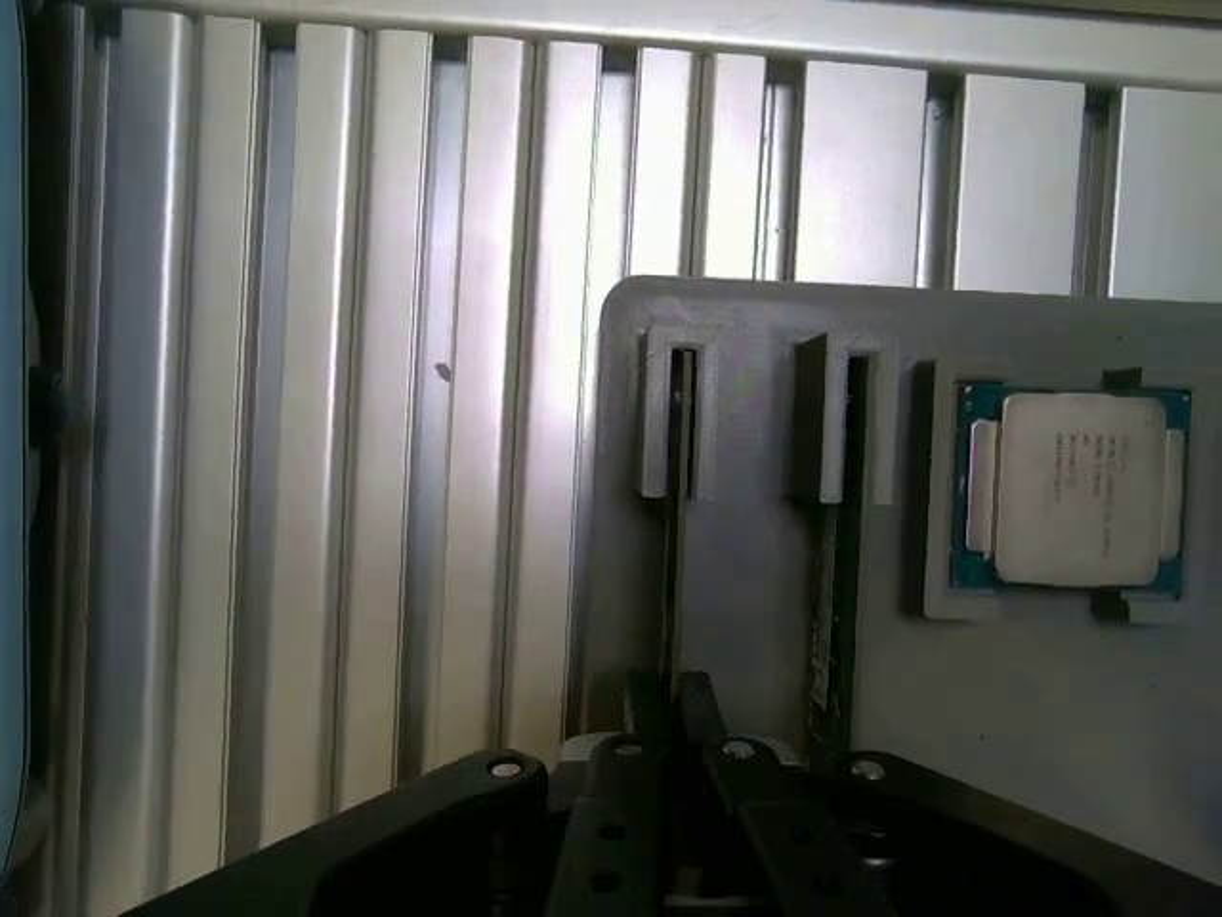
If this photo were mirrored left-to-right, would the ram at x=671, y=572 then appear to the left of the processor at x=1075, y=488?
No

If the ram at x=671, y=572 stays put and the processor at x=1075, y=488 is nudged sideways toward it, is the processor at x=1075, y=488 nudged left or right?
Left

